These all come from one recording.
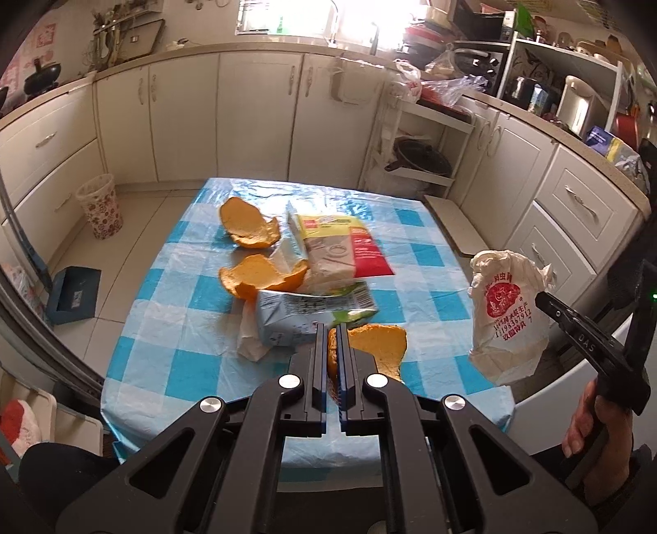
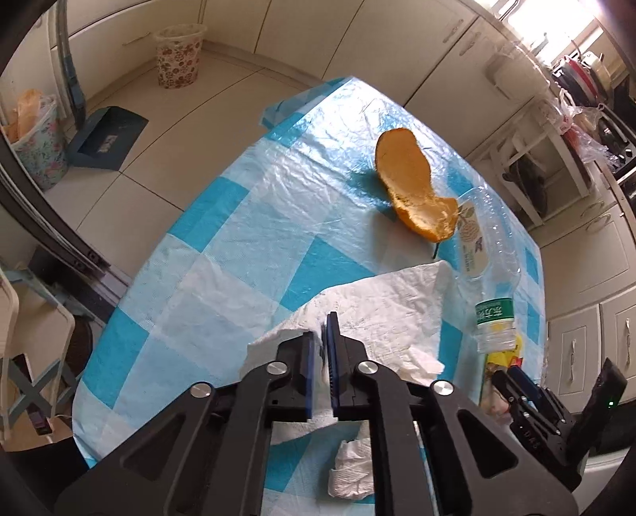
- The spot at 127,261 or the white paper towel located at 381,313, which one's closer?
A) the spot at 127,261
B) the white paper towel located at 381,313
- B
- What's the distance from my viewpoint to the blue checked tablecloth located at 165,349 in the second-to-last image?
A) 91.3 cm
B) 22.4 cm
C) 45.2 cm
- B
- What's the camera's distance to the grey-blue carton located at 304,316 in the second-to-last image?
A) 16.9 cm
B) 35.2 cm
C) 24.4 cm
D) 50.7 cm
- C
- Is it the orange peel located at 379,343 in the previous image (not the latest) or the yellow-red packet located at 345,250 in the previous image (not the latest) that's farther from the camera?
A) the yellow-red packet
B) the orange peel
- A
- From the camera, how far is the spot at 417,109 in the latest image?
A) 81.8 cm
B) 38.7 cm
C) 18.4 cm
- A
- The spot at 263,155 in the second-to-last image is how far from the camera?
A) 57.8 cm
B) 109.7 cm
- B
